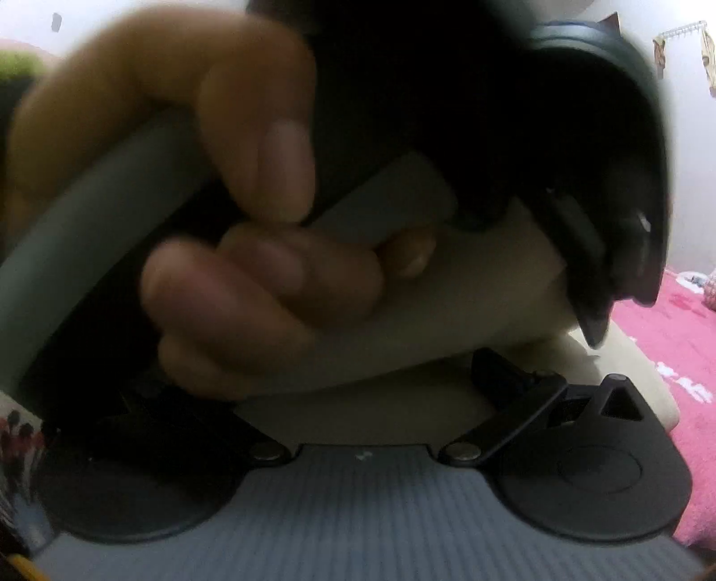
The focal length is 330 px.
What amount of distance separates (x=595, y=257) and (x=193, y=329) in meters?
0.116

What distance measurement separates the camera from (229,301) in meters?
0.053

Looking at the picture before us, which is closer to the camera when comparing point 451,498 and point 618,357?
point 451,498

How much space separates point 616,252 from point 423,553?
0.106m

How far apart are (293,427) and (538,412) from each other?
0.272 ft

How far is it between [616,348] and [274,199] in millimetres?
201

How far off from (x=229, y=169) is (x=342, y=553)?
0.194ft

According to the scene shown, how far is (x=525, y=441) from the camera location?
0.055 metres

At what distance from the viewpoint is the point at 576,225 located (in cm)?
9.0

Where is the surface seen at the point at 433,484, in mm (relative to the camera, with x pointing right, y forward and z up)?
(11, 46, -34)

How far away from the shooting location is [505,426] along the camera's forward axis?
6.3cm

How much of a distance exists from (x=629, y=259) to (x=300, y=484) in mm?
116

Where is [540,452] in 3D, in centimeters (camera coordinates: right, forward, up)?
(3.3, 5.0, -3.3)

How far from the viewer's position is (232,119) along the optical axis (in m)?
0.044

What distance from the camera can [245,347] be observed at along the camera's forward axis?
0.056 meters

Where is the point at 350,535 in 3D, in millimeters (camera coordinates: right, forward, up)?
(-2, 37, -37)

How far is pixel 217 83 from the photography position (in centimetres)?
4.2

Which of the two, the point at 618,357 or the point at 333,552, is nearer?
the point at 333,552

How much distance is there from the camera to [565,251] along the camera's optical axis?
10.0cm

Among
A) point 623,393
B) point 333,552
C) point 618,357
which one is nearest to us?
point 333,552

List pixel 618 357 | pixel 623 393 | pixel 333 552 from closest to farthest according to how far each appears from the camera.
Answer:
pixel 333 552 → pixel 623 393 → pixel 618 357

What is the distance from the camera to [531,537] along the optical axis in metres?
0.032
